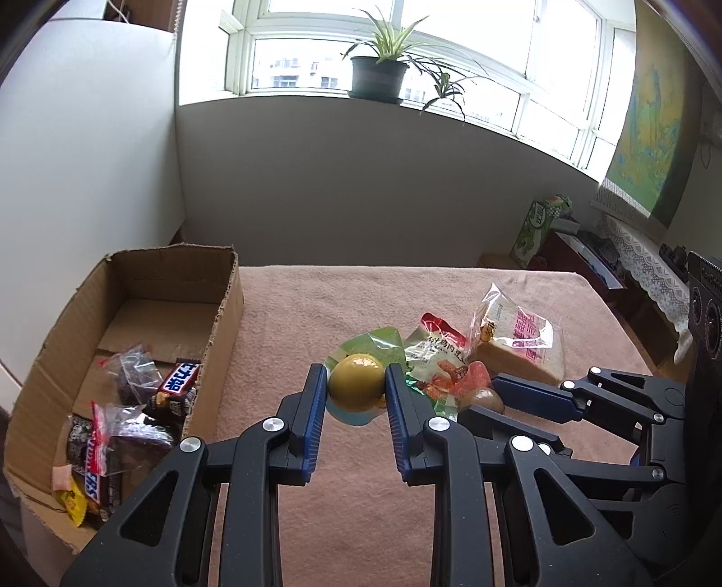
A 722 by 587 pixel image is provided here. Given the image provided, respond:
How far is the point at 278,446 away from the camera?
71mm

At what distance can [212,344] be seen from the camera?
0.15 meters

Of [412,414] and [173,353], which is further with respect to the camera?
[173,353]

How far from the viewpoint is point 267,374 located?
0.21 m

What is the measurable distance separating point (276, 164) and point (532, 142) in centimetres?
168.9

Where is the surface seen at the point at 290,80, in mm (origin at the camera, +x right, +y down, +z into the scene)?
(-317, -1060, 1006)

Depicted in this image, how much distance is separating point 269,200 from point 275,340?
536mm

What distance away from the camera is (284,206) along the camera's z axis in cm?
67.8

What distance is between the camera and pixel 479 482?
51 millimetres

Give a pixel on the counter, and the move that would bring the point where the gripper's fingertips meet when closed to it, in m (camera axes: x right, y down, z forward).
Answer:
(316, 307), offset (-0.039, -0.027, 0.141)

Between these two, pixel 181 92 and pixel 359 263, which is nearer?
pixel 181 92

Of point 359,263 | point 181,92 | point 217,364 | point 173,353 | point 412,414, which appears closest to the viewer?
point 412,414

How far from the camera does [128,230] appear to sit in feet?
1.18

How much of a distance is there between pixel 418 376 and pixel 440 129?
25.83 inches

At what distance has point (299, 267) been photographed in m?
0.32

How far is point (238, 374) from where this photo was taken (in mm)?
204

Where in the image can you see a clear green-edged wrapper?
(382,344)

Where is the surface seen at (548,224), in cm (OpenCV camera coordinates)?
(63.8, -25.0, 73.6)

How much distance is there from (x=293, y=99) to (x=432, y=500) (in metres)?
0.72
